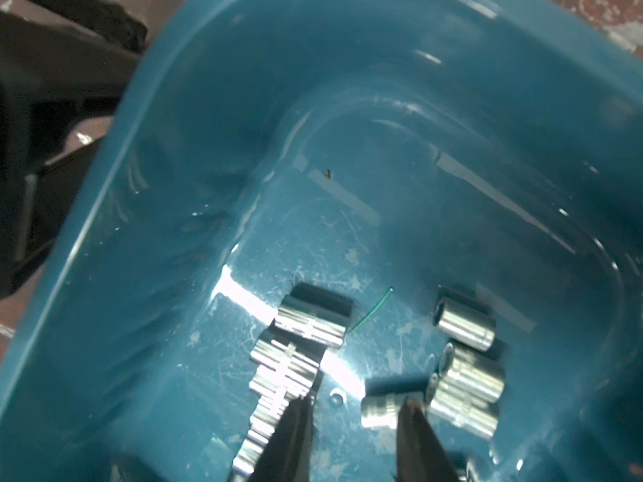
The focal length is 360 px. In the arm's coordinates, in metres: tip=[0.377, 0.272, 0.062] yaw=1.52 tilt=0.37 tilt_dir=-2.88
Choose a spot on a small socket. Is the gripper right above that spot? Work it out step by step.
Small socket: at (377, 413)
Where the gripper would land: (366, 337)
Error right in the image ≈ 0.005 m
Error up in the image ≈ -0.024 m
Image right, in the arm's axes = (cos(yaw), sin(yaw)) = (cos(1.52), sin(1.52)) = (0.051, 0.999)
Image up, in the arm's axes = (-sin(yaw), cos(yaw)) = (-0.999, 0.051)
Move = error right · image right + error up · image up = 0.005 · (0.051, 0.999) + (-0.024) · (-0.999, 0.051) = (0.024, 0.004) m
Goal = tip + move = (0.377, 0.272) + (0.024, 0.004) = (0.401, 0.276) m
Distance to move = √(0.024² + 0.004²) = 0.024 m
Lined up (within 0.02 m)? 0.024 ≥ 0.02, so no
